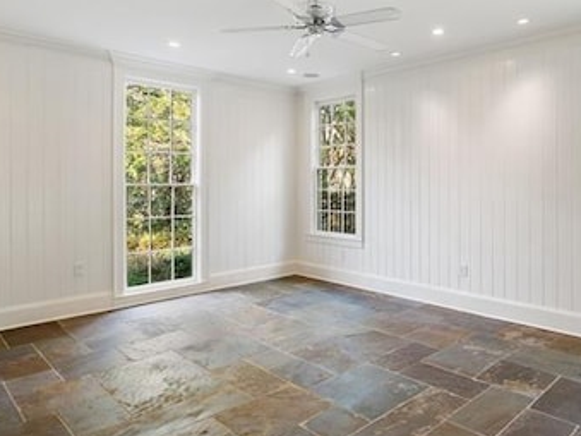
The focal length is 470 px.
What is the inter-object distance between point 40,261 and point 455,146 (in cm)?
414

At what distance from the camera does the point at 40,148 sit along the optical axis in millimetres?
4883

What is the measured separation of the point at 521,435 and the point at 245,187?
177 inches

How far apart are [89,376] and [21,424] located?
625 mm

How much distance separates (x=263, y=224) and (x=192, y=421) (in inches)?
147

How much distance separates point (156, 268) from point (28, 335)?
1476 millimetres

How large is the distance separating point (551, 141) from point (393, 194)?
76.5 inches

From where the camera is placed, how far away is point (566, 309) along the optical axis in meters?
3.82

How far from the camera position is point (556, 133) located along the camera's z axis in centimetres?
377

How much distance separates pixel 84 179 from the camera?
5137 mm

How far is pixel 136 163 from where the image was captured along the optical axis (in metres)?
5.61

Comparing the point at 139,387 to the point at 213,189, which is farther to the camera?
the point at 213,189

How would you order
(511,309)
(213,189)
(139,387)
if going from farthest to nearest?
1. (213,189)
2. (511,309)
3. (139,387)

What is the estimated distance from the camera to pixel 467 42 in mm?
4197

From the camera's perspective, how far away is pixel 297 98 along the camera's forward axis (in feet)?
21.6

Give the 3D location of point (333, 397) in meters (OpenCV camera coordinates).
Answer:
(0.29, 1.09, 3.02)

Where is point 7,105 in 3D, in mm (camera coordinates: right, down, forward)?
(-2462, -1035, 4713)

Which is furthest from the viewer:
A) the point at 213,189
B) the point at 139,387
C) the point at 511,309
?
the point at 213,189

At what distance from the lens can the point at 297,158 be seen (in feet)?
22.0

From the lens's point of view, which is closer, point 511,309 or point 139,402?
point 139,402

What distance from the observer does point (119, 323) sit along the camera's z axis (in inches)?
190

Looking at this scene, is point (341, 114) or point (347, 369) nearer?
point (347, 369)

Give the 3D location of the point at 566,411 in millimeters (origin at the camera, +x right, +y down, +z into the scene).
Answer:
(1604, 1117, 2592)
